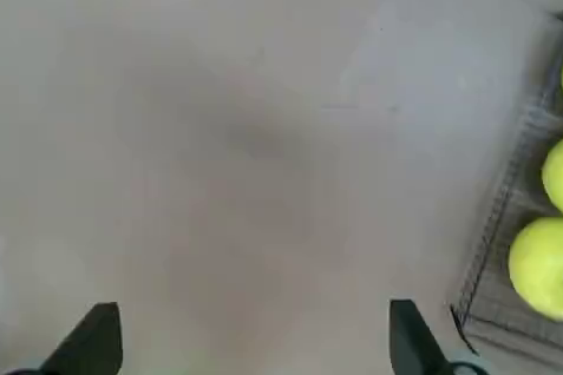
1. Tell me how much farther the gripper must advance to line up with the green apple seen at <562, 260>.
~12.4in.
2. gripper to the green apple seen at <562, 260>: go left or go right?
Right.
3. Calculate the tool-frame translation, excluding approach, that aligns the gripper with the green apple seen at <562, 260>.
Right: 11.8in, down: 4.2in.
